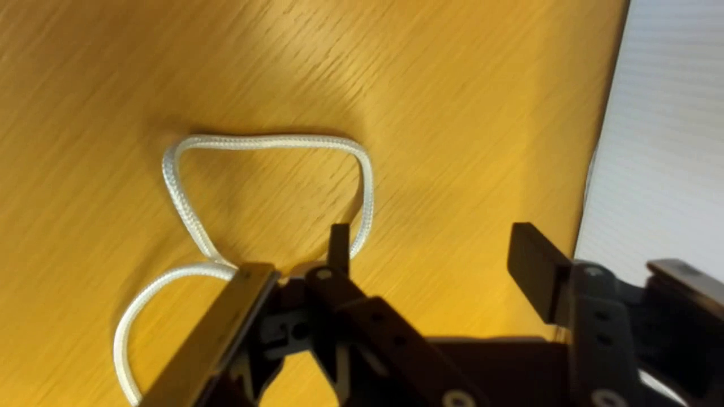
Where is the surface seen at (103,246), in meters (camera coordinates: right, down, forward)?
(-0.119, 0.019, 0.191)

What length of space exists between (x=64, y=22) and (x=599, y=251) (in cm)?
32.6

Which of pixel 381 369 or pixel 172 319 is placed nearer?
pixel 381 369

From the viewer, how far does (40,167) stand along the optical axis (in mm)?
170

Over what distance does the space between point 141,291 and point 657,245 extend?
0.943 ft

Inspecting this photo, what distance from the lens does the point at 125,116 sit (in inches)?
6.83

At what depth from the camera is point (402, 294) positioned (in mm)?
273

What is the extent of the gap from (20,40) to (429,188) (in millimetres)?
197

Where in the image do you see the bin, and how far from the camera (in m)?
[656,141], 0.237 m

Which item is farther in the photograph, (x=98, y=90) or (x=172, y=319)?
(x=172, y=319)

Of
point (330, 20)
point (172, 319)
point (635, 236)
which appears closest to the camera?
point (330, 20)

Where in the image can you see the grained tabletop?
(453, 113)

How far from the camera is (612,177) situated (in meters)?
0.272

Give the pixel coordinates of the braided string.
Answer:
(266, 142)

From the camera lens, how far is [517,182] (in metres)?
0.272

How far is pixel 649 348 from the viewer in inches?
4.42

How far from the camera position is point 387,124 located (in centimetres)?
22.0

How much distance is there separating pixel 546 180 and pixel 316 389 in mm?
209

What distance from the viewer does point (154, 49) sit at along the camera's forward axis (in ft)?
0.550

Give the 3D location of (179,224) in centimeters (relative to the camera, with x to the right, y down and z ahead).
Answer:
(-8.8, 1.0, 20.0)
